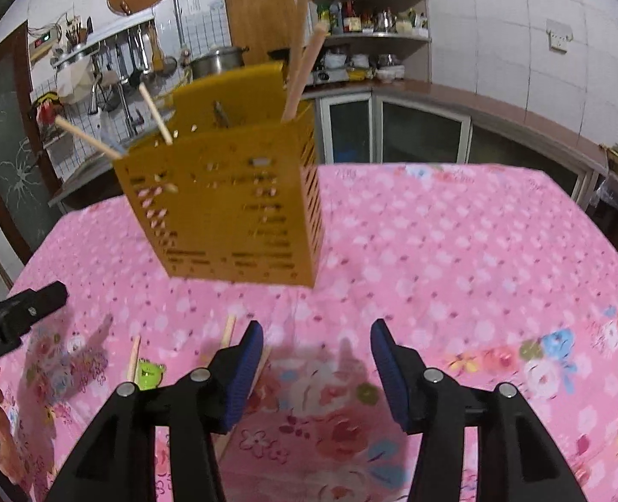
> From the camera's point of view, which is nearer: the spot at (228,415) or the spot at (359,268)?
Options: the spot at (228,415) | the spot at (359,268)
the spot at (228,415)
> Tell me how far it is between the spot at (396,220) and the spot at (359,268).
Options: 17.8 centimetres | 8.2 centimetres
8.2 centimetres
> Which is farther away in this picture, the spot at (273,268) or the spot at (396,220)?
Options: the spot at (396,220) | the spot at (273,268)
the spot at (396,220)
> How much distance separates the camera from the spot at (349,225)?
Options: 15.0 centimetres | 26.4 centimetres | 8.5 centimetres
26.4 centimetres
